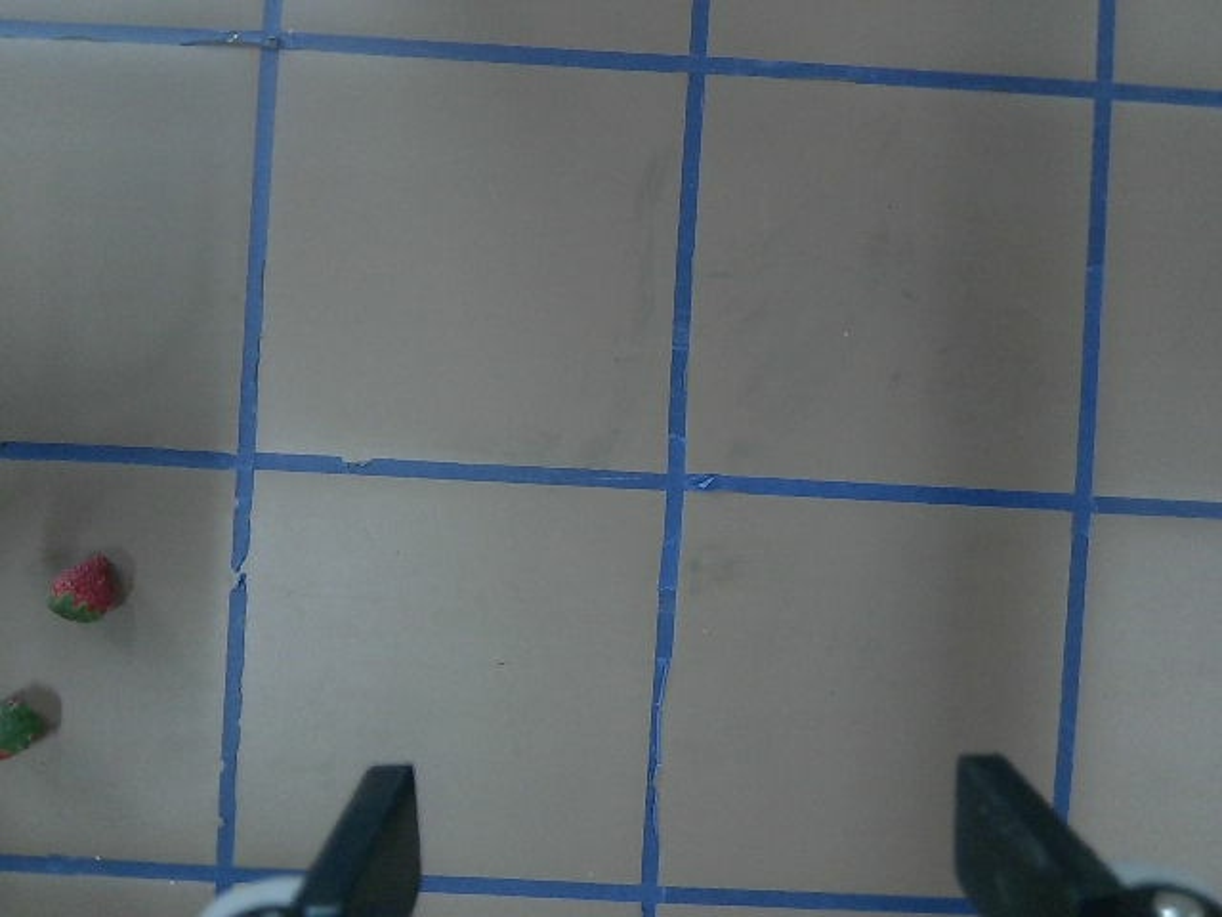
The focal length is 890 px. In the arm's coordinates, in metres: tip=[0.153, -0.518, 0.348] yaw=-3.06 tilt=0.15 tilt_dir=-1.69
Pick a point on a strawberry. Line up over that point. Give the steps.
Strawberry: at (83, 591)
Going straight down, the gripper lands at: (625, 591)
Offset right in the image ~ -0.291 m
Offset up in the image ~ 0.011 m
Image right, in the arm's axes = (cos(yaw), sin(yaw)) = (cos(-3.06), sin(-3.06)) = (-0.997, -0.082)
Image up, in the arm's axes = (-sin(yaw), cos(yaw)) = (0.082, -0.997)
Move = offset right * image right + offset up * image up = -0.291 * (-0.997, -0.082) + 0.011 * (0.082, -0.997) = (0.291, 0.013) m
New position = tip + move = (0.153, -0.518) + (0.291, 0.013) = (0.444, -0.505) m
Length of the move = sqrt(0.291**2 + 0.013**2) = 0.291 m
Lined up to begin with (within 0.02 m)? 0.291 >= 0.02, so no
